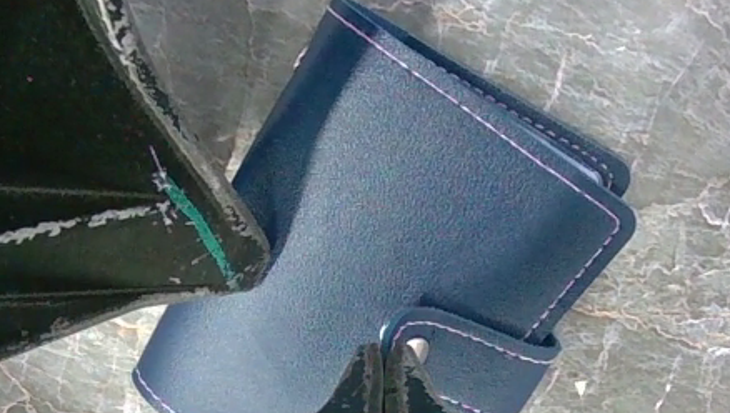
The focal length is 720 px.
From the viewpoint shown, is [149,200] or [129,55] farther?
[149,200]

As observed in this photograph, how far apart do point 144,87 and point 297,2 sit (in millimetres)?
63

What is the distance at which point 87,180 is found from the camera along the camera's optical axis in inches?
4.57

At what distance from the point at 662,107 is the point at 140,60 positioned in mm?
107

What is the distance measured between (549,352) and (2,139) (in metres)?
0.111

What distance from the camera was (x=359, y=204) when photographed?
156 millimetres

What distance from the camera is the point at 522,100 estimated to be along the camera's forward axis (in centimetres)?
15.7

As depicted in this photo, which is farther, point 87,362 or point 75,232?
point 87,362

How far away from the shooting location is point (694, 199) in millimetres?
156

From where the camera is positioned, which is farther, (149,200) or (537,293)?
(537,293)

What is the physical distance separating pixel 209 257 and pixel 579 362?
90mm

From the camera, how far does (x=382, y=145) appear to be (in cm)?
15.2

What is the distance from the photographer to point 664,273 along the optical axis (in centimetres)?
16.1

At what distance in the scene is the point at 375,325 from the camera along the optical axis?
0.160 metres

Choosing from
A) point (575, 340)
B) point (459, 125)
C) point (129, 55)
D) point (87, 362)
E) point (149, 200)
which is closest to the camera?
point (129, 55)

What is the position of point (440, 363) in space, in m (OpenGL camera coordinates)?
(0.017, -0.035, -0.156)

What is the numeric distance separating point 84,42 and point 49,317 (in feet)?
0.157

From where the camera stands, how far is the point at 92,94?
108 mm

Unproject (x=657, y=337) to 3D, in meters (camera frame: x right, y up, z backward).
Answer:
(0.069, -0.031, -0.164)

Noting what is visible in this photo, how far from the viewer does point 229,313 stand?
168mm

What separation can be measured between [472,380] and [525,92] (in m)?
0.064

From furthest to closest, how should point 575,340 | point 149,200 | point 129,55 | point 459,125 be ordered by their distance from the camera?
point 575,340, point 459,125, point 149,200, point 129,55

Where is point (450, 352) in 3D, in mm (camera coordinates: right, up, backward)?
(19, -32, -155)
